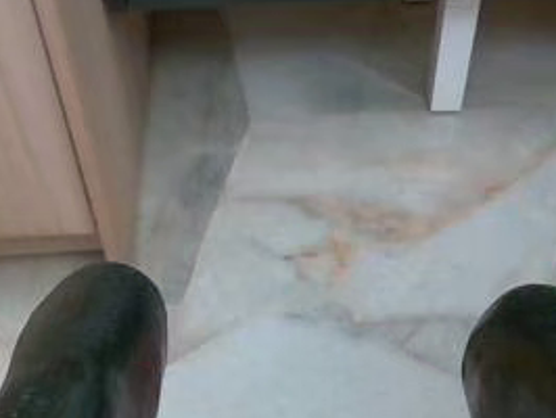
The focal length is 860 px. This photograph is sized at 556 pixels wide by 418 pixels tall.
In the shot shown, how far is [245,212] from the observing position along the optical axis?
950mm

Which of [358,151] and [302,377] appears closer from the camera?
[302,377]

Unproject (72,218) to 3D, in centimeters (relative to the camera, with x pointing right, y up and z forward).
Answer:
(-19.3, -1.0, 78.9)

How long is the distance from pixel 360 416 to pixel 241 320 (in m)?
0.158

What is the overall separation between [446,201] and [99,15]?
422mm

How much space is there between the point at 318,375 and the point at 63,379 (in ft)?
2.429

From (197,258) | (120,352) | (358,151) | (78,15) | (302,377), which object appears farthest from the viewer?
(358,151)

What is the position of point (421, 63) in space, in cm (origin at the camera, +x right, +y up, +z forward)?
(18.5, 18.6, 113.0)

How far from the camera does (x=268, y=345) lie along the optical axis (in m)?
0.822

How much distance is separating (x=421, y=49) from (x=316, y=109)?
0.612 feet

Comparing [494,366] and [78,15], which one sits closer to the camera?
[494,366]

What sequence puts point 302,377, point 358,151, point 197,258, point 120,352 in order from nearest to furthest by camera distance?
1. point 120,352
2. point 302,377
3. point 197,258
4. point 358,151

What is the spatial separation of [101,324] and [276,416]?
703mm

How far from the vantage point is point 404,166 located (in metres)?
0.996

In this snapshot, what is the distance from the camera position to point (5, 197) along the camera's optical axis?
2.509 feet

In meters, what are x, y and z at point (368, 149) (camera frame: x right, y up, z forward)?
(0.107, 0.068, 1.017)

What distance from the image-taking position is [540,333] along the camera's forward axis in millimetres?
91

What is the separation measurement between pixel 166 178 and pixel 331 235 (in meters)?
0.209

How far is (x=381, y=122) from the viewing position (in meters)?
1.049

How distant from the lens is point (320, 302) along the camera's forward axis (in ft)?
2.823

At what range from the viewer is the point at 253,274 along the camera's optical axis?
886 millimetres

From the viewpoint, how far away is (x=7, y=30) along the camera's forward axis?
0.640 m

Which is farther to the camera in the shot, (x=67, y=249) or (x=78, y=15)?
(x=67, y=249)
